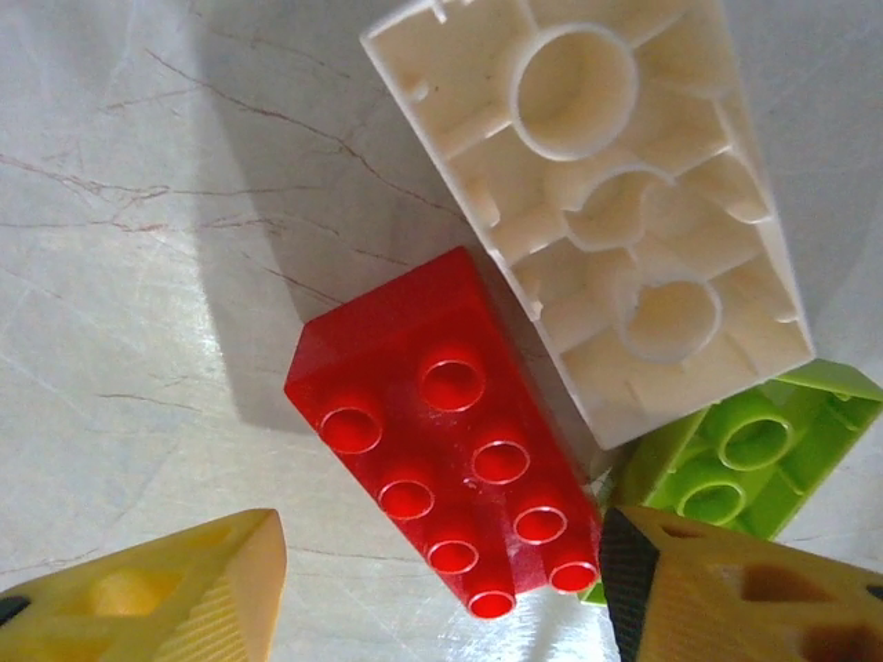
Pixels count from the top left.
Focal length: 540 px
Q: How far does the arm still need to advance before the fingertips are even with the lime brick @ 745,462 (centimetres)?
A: 1.1 cm
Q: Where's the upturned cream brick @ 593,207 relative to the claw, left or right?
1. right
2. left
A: 1.
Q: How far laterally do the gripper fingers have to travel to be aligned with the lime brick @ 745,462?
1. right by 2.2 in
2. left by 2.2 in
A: 1.
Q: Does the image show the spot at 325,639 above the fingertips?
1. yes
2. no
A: 2.
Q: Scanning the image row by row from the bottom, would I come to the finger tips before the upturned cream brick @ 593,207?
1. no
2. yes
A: 2.
